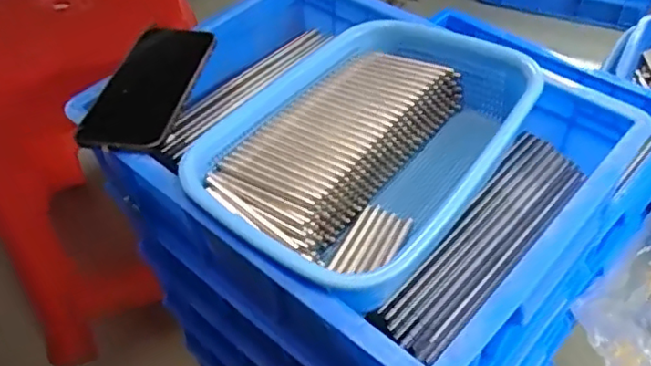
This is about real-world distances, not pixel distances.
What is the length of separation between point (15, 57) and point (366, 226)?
443 mm

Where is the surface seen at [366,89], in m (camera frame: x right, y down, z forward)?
(0.038, -0.086, 0.562)

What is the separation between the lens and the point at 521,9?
60.40 inches

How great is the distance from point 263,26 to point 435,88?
22.0 cm

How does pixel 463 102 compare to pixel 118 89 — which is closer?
pixel 118 89

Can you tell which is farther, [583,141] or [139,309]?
[139,309]

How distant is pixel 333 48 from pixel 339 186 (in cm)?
16.0

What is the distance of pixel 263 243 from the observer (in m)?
0.404

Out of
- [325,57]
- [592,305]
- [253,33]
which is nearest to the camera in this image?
[325,57]

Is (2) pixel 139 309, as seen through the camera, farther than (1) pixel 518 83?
Yes

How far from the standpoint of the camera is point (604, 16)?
1.414 metres

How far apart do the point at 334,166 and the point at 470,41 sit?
0.182 m

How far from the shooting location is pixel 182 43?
1.853 ft

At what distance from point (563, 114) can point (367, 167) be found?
17.7cm

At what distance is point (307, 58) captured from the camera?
1.848ft

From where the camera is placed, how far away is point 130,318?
893mm

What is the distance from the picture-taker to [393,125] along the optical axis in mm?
529

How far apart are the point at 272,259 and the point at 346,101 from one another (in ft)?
0.663

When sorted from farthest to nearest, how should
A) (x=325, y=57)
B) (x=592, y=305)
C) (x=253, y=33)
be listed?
(x=592, y=305) → (x=253, y=33) → (x=325, y=57)

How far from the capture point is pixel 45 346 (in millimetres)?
914

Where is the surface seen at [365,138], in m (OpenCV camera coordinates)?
(0.034, -0.038, 0.515)

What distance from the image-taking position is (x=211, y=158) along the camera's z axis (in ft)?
1.605

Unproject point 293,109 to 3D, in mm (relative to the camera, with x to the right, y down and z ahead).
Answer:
(-29, -66, 540)
